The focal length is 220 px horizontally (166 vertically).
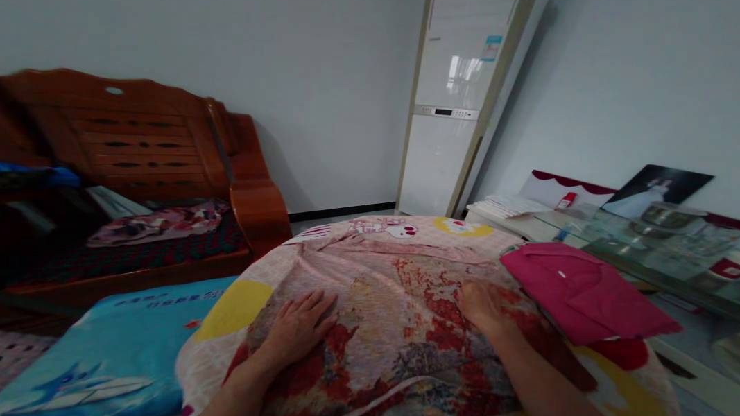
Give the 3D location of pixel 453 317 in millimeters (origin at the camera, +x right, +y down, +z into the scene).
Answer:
(160, 282, 377)

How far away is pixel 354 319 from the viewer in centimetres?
38.8

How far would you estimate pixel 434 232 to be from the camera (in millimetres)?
717

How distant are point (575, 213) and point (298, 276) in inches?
55.94

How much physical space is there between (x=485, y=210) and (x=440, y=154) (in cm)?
92.4

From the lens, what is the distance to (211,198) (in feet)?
4.11

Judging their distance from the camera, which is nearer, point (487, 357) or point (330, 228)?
point (487, 357)

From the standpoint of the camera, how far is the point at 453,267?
1.712 ft

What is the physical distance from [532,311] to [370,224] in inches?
21.52

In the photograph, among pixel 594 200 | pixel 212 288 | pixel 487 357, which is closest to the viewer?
pixel 487 357

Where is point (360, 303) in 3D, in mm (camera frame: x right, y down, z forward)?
(-18, 252, 426)

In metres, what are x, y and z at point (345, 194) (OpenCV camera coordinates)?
(-0.184, -0.133, 1.852)

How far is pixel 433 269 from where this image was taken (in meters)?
0.52

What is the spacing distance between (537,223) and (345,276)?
39.61 inches

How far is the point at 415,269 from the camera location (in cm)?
51.8

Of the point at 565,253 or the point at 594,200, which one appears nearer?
the point at 565,253

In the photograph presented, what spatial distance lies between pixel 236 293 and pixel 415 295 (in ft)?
1.18

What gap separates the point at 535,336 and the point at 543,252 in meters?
0.24

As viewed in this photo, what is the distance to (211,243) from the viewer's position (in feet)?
2.98

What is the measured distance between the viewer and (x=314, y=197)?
6.350 feet

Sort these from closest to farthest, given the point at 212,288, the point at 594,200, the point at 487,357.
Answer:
the point at 487,357 → the point at 212,288 → the point at 594,200

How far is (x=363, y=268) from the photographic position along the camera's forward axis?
0.52 metres

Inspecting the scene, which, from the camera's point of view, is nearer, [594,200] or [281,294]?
[281,294]
